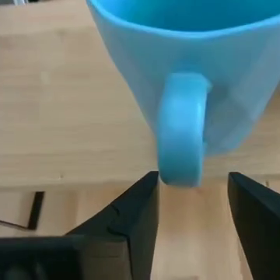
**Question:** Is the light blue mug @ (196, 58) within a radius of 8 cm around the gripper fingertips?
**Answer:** yes

